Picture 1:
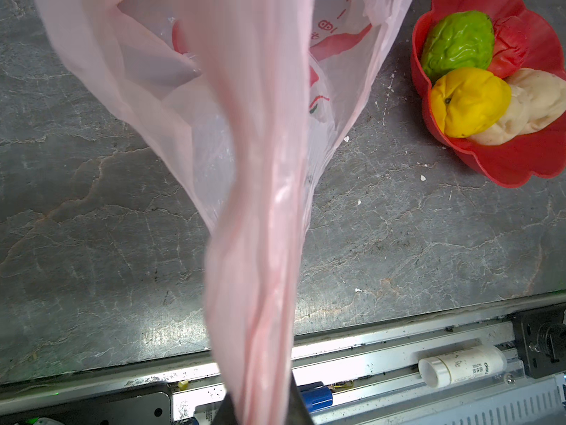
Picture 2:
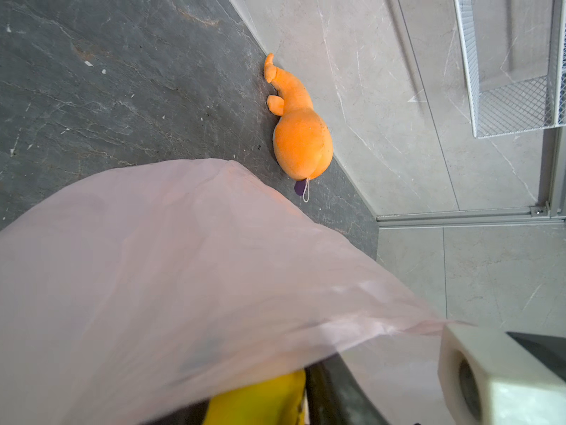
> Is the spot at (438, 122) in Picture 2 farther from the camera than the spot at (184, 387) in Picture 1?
Yes.
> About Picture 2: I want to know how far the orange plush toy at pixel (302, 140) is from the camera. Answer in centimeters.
39.9
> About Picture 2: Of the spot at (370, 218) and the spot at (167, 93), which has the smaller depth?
spot at (167, 93)
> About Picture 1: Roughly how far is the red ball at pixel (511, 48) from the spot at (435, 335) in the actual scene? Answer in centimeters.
32.8
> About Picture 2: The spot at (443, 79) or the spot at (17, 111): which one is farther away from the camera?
spot at (443, 79)
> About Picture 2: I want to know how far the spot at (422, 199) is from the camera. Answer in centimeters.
76.6
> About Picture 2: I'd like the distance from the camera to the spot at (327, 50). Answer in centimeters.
45.4
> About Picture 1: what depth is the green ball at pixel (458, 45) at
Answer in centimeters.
27.2
